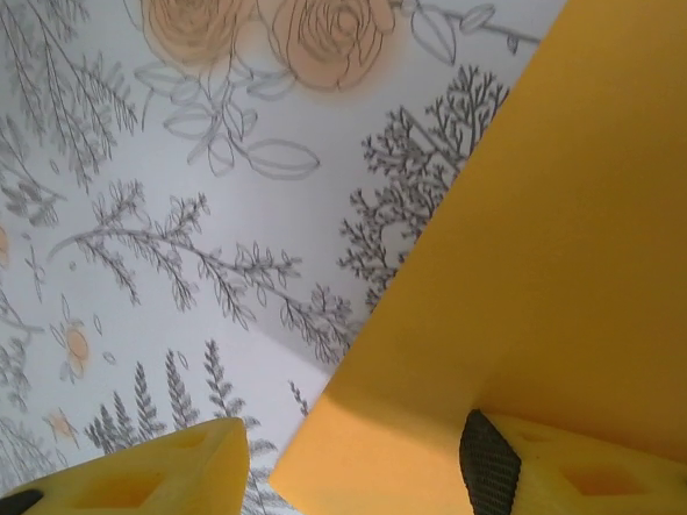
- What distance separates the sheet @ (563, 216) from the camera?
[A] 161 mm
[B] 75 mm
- B
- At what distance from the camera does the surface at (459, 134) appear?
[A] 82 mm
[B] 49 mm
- A
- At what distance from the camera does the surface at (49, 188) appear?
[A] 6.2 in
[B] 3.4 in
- A
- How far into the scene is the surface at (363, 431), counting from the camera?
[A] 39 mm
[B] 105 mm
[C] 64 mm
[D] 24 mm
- B
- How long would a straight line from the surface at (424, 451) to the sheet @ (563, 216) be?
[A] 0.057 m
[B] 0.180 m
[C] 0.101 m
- A
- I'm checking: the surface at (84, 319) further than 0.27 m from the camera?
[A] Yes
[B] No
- B
